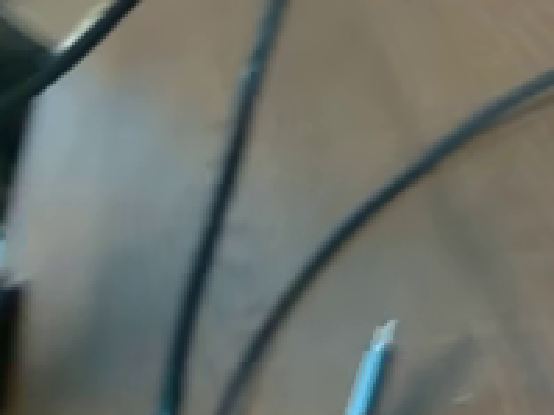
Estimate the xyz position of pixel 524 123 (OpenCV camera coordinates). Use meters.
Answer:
(0.075, -0.026, 0.297)

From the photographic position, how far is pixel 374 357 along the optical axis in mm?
285

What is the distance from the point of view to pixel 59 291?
53.6cm

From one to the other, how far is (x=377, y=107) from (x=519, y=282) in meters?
0.130

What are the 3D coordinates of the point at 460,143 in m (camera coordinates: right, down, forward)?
(0.059, -0.022, 0.316)

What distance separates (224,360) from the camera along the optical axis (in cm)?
34.8

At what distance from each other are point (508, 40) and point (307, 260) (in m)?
0.105

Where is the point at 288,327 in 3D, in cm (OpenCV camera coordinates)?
(0.2, 4.2, 32.8)

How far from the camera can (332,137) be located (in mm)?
387

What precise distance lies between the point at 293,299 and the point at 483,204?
3.21 inches

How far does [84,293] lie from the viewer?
0.500m

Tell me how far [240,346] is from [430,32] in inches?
5.77

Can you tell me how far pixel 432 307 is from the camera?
0.914 ft

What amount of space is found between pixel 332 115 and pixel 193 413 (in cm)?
13.9

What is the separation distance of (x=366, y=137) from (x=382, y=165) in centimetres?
2.4

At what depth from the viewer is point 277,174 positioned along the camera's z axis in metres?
0.406

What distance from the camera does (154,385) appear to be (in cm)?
37.9

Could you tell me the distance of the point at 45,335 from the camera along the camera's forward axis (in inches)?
20.02
